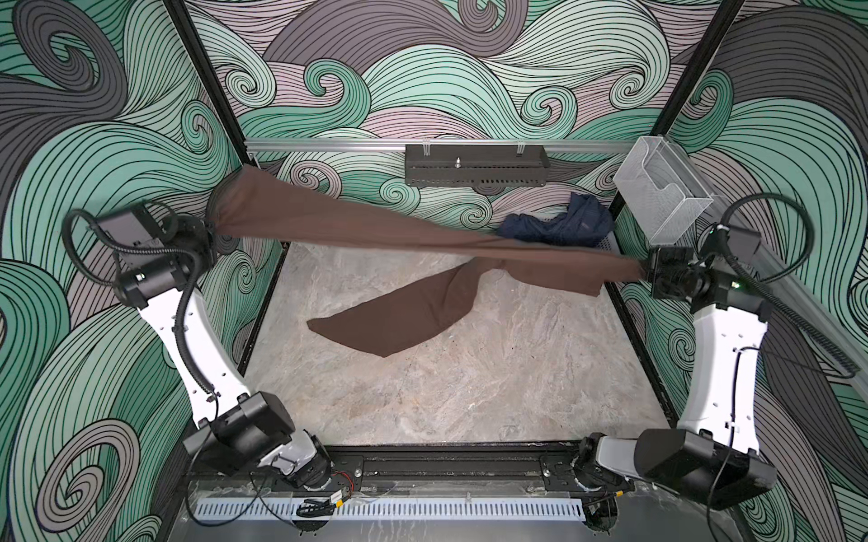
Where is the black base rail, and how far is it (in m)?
(350, 461), 0.757 m
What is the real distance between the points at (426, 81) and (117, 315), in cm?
85.1
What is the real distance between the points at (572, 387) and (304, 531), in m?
0.71
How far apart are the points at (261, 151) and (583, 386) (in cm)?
116.3
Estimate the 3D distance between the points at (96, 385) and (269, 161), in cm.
72.2
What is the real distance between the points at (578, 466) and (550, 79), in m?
0.94
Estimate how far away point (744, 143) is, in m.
0.71
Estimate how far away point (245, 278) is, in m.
1.03
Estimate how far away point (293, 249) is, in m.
1.22
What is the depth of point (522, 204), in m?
1.19
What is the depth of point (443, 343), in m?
0.97
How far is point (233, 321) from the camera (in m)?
0.96
